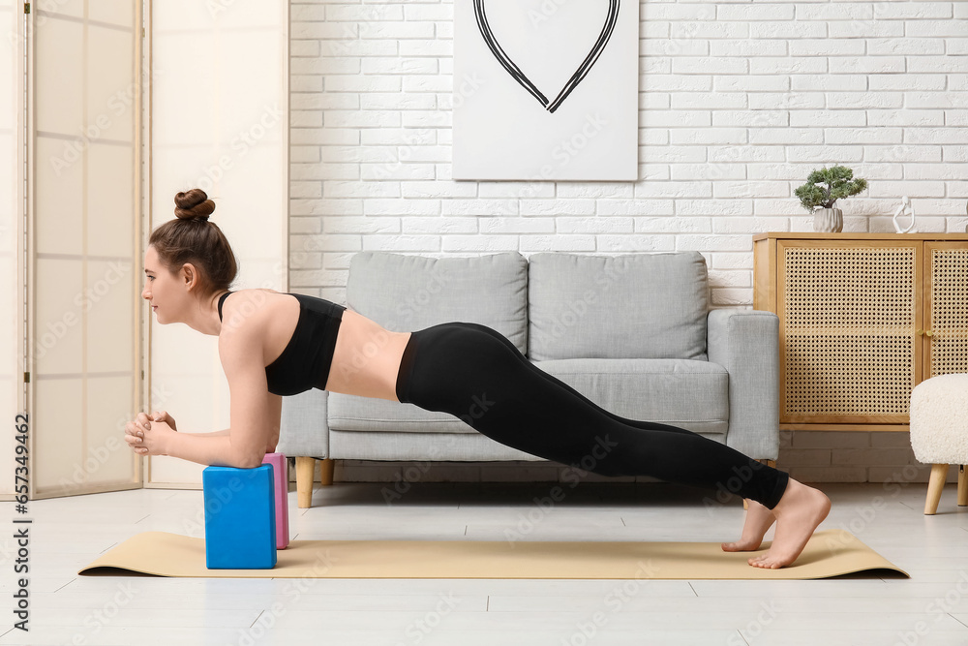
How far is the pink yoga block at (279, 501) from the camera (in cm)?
208.2
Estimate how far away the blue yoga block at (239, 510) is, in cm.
186.7
